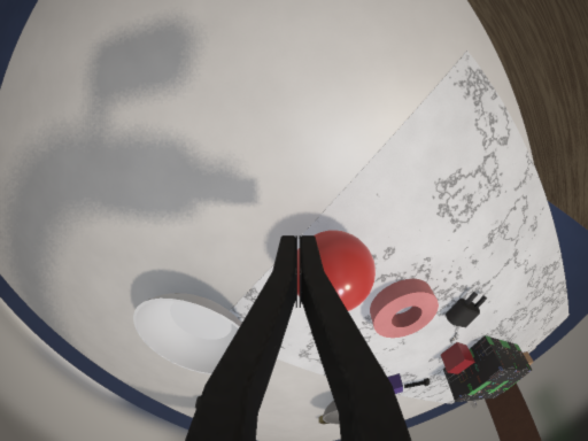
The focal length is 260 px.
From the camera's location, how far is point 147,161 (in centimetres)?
16.9

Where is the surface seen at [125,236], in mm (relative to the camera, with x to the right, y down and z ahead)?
(-155, 14, 202)

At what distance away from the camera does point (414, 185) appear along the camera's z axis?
17.7 cm

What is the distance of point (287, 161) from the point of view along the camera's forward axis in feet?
0.560

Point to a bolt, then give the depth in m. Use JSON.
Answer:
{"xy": [418, 383], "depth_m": 0.327}

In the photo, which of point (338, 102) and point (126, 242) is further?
point (126, 242)

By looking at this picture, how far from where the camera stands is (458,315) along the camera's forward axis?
8.89 inches

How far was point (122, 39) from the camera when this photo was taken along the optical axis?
12.3 cm

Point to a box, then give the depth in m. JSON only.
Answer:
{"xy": [487, 370], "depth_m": 0.246}

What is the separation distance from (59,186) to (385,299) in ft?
1.093

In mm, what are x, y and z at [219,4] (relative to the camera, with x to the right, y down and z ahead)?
(-47, -138, 118)

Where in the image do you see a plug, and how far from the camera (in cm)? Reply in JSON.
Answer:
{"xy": [464, 310], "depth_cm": 22.2}

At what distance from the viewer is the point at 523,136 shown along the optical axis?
15.1cm

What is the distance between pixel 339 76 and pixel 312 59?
0.020m

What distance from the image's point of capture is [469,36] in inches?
4.71

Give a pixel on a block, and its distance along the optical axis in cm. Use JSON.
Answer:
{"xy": [457, 357], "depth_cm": 26.6}

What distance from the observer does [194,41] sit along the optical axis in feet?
0.427

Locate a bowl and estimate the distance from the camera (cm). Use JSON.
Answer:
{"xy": [186, 330], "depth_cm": 25.6}

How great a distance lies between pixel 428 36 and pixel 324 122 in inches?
3.88

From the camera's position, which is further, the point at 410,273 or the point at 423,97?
the point at 410,273

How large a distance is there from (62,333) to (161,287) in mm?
350

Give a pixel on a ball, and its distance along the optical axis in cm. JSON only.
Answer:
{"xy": [346, 265], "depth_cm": 15.0}

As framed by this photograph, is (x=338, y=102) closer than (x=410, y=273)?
Yes
